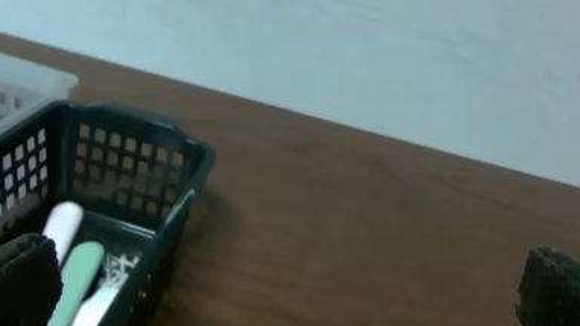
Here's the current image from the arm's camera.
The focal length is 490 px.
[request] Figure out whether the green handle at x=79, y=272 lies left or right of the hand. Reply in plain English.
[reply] Horizontally, the green handle at x=79, y=272 is offset from the gripper to the left.
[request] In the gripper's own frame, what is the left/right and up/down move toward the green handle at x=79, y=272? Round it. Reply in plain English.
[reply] Aligning the claw with the green handle at x=79, y=272 in the gripper frame takes 14 cm left and 17 cm down.
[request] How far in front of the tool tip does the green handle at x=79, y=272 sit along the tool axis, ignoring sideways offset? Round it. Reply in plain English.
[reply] The remaining forward travel before the fingers are even with the green handle at x=79, y=272 is 18 cm.
